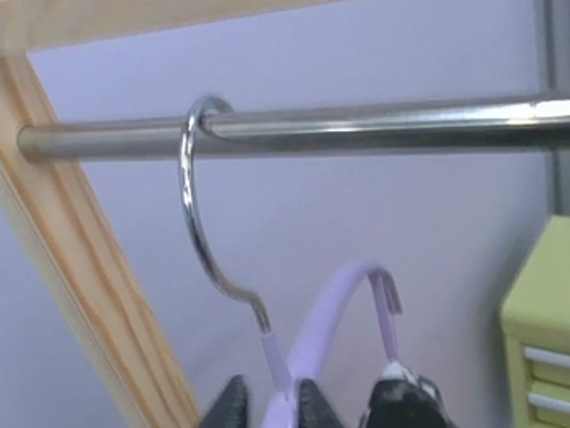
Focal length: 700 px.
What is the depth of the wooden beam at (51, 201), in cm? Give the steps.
True size ≈ 2.3 cm
Opposite edges: (11, 224), (86, 182)
Apparent size = √((86 - 11)² + (224 - 182)²) = 86 px
Distance = focal length × true size / apparent size = 700 × 2.3 / 86 = 18.7 cm
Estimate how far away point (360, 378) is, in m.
0.539
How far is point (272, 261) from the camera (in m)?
0.434
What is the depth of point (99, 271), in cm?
20.0
